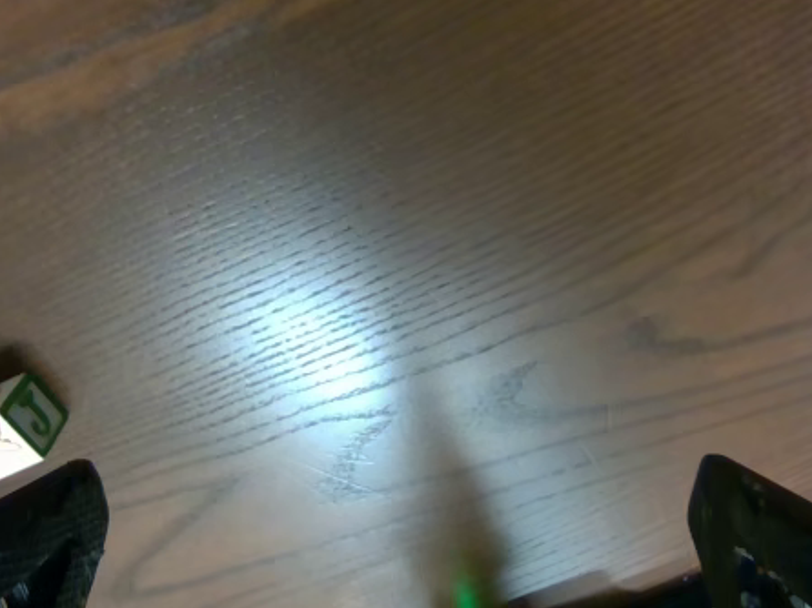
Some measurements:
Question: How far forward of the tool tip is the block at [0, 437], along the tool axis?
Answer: 12.1 centimeters

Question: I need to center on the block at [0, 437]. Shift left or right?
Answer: left

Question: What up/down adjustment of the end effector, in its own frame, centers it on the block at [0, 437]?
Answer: down: 8.3 centimeters

